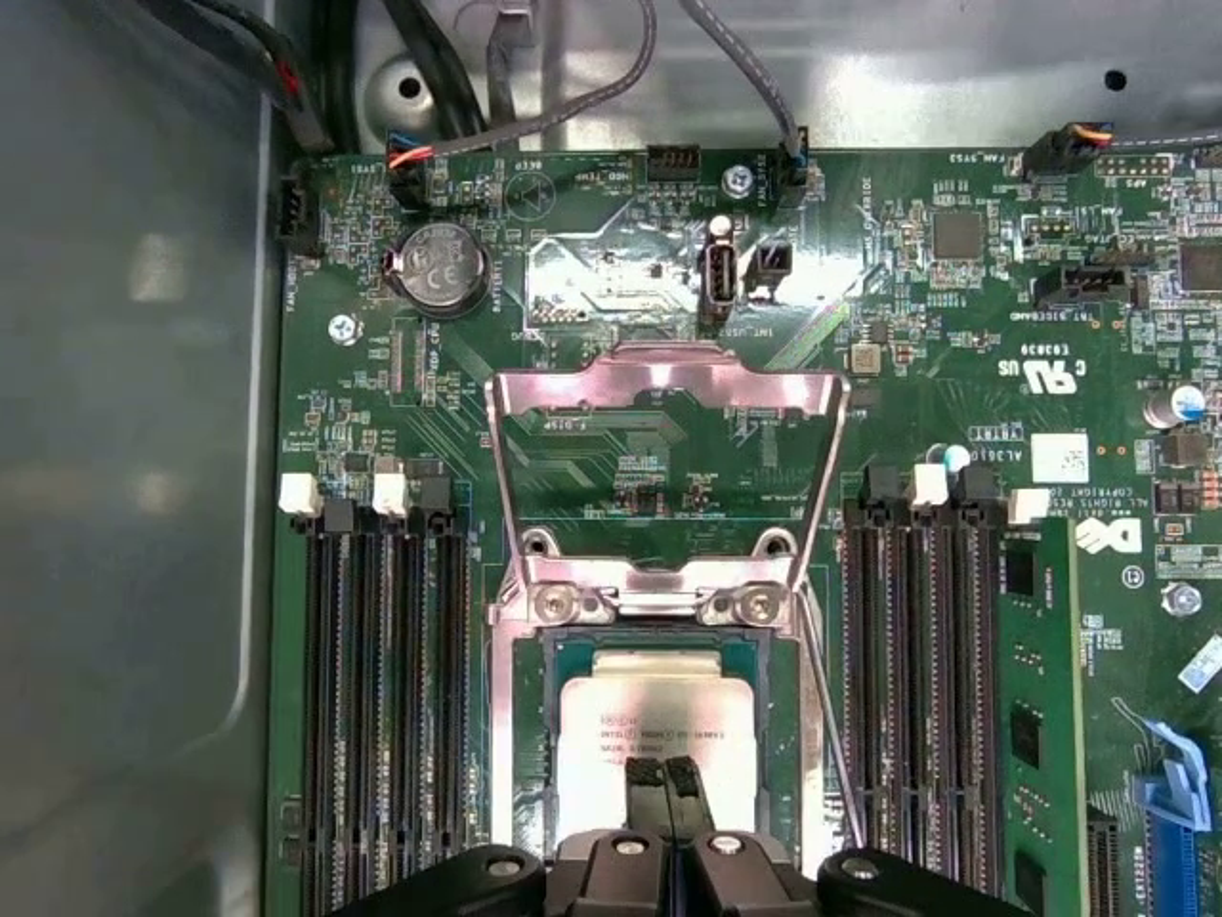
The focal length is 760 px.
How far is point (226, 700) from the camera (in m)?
0.164
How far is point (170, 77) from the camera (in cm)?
14.3
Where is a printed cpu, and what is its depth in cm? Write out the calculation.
Pixel: (661, 711)
Opposite edges: (556, 746), (756, 741)
Size in the image = sqrt((756 - 556)^2 + (746 - 741)^2) = 200 px
Real size ≈ 4.4 cm
Distance = focal length * real size / size in the image = 760 * 4.4 / 200 = 16.7 cm
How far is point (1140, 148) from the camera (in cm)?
17.9
